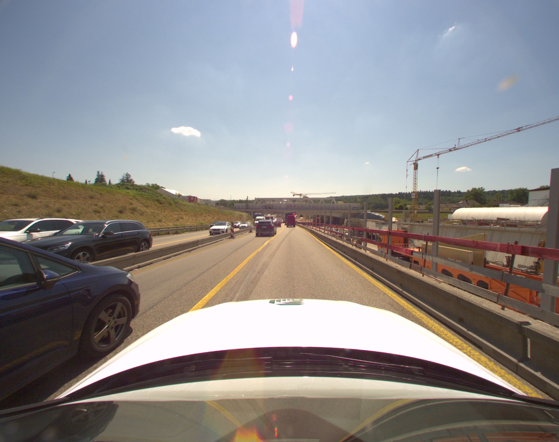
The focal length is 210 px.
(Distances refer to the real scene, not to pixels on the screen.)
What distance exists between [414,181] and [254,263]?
80415 millimetres

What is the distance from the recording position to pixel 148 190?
40.9 m

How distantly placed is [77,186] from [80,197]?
266 cm

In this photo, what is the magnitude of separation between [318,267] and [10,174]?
96.7 feet

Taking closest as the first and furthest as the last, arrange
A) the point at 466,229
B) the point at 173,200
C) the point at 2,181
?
1. the point at 2,181
2. the point at 466,229
3. the point at 173,200

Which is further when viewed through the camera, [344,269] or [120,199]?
[120,199]

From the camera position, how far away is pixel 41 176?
2357cm

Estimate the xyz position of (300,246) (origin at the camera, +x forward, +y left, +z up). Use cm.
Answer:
(1203, -96, -153)

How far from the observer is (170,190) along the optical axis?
6933cm

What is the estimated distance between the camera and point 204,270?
6.41m

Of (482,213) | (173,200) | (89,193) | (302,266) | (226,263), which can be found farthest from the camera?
(482,213)

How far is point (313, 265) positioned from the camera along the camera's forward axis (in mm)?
7071

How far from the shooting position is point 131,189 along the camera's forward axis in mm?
38545

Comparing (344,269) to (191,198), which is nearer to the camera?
(344,269)

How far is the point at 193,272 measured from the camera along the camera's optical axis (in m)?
6.24

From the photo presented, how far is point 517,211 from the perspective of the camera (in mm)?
54678

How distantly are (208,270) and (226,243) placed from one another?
792 cm

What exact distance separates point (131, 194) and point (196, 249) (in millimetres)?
30478

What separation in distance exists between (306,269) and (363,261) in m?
1.82

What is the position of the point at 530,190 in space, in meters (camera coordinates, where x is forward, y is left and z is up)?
(67.57, -79.81, 9.39)

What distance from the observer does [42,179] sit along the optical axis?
21.7 metres

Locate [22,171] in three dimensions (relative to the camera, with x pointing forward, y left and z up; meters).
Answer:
(20.45, 25.53, 4.63)

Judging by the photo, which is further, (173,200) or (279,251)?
(173,200)
